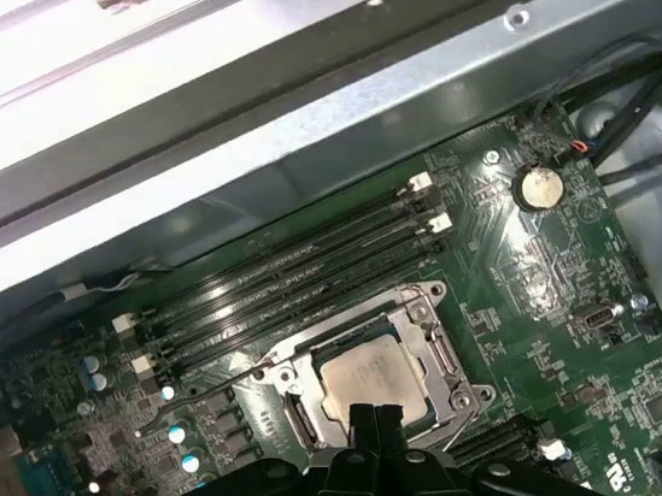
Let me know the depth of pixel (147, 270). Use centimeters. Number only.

22.3

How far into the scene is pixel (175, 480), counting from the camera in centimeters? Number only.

23.0

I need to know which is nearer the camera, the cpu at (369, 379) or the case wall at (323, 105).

case wall

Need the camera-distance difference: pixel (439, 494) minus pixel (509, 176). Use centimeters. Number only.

-13.4

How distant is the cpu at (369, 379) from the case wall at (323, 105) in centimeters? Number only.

16.5

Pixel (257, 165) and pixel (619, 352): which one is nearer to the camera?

pixel (257, 165)

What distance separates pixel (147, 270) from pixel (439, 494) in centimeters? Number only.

17.1

